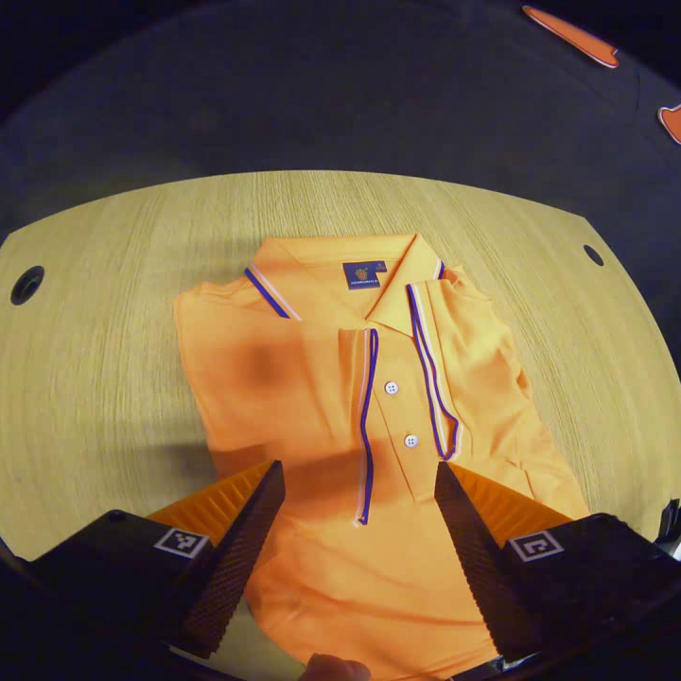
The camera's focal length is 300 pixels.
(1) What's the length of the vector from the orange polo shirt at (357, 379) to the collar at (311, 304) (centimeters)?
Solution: Around 7.7 cm
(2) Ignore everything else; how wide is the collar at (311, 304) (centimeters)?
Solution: Around 13.6 cm
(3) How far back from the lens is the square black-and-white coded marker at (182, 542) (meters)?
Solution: Around 0.060 m
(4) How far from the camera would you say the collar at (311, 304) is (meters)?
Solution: Around 0.233 m
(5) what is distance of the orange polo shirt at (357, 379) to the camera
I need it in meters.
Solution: Around 0.215 m
